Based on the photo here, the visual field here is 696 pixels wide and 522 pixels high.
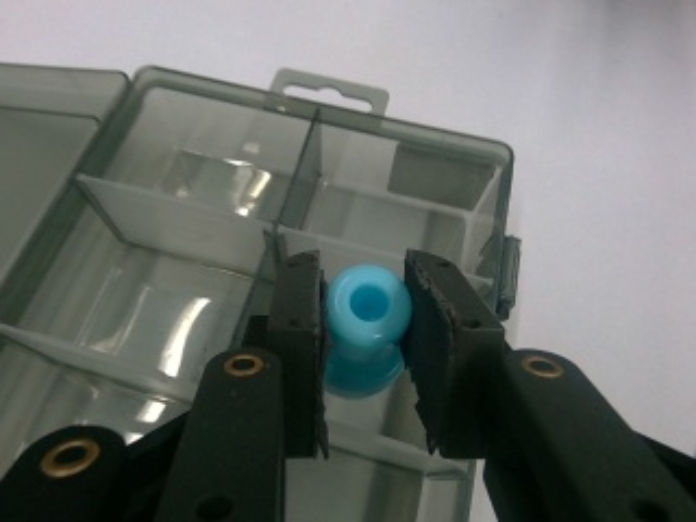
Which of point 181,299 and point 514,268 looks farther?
point 181,299

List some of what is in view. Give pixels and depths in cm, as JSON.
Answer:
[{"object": "translucent grey compartment box", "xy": [188, 218], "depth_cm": 14.3}]

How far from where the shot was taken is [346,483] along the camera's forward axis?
14.2 centimetres

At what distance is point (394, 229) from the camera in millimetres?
182

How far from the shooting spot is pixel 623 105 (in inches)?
8.64

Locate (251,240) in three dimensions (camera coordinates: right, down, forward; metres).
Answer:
(-0.030, -0.006, 0.145)

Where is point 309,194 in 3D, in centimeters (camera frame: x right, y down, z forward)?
(-1.4, -2.5, 17.5)

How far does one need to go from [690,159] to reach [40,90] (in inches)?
10.66

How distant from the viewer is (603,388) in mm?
162

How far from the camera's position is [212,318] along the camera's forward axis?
0.531 feet

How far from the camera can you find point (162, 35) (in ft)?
0.738

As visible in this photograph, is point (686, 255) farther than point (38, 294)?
Yes

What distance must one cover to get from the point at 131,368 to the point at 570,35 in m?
0.248

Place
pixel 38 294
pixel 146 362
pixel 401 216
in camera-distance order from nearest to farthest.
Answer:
pixel 38 294 < pixel 146 362 < pixel 401 216

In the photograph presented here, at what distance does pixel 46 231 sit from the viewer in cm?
13.3

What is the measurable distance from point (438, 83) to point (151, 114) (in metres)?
0.128

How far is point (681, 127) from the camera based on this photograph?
0.708 feet

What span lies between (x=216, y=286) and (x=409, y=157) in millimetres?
82
